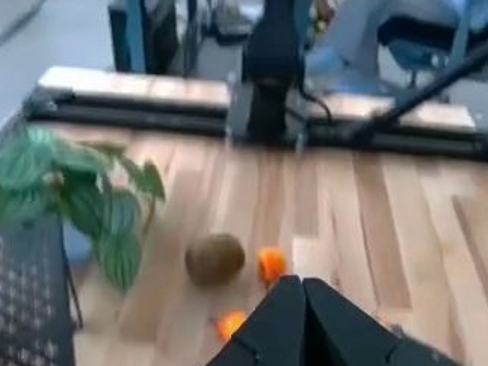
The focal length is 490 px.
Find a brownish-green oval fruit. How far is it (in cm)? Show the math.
Pixel: (216, 254)
Opposite edges: (188, 272), (240, 246)
Size in the image = sqrt((240 - 188)^2 + (272 - 246)^2) = 58 px
True size ≈ 6.3 cm
Depth = focal length * true size / size in the image = 490 * 6.3 / 58 = 53.2 cm
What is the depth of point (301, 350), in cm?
7.4
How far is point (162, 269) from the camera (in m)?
0.550
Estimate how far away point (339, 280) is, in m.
0.557
